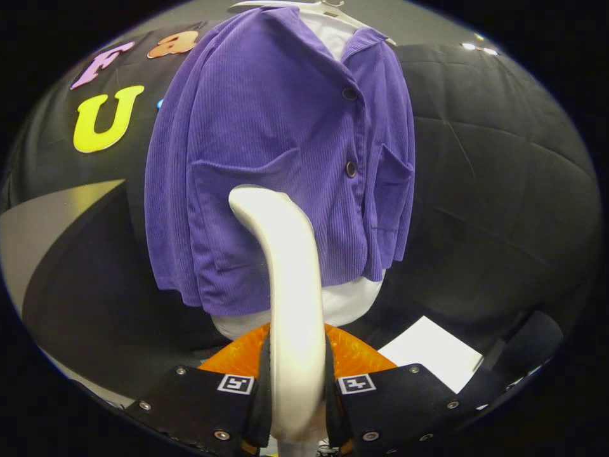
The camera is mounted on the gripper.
**Question:** Do you think the white sheet at <431, 352> or the white shirt hem at <342, 304> is closer to the camera?
**Answer:** the white shirt hem

**Question:** How far is it from the purple ribbed jacket at <278, 158> over to the white shirt hem at <342, 304>?
**Answer:** 29.3 centimeters

**Question:** 10 centimeters — is the purple ribbed jacket at <278, 158> closer than that to the camera?
**Answer:** no

